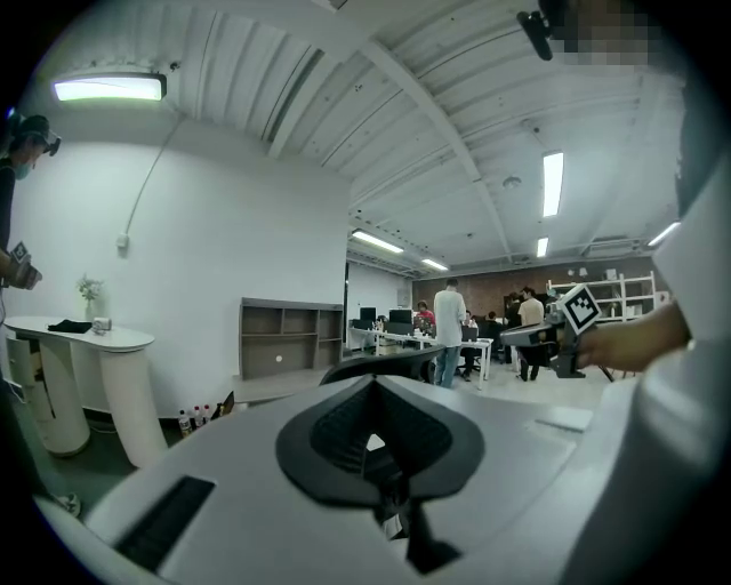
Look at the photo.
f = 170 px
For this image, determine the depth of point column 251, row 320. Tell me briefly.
Point column 251, row 320 sits about 1.22 metres away.

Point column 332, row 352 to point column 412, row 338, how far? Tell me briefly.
~2.02 metres

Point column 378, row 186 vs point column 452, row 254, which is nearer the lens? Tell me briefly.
Looks like point column 378, row 186.

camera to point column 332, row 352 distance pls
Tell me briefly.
It's roughly 1.70 metres from the lens.

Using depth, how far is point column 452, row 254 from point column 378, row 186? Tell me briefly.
About 3.34 metres.

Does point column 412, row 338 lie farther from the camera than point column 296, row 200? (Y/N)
Y

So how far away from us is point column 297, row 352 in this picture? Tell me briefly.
Approximately 1.46 metres.

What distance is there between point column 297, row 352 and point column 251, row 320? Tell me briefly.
About 0.49 metres apart.

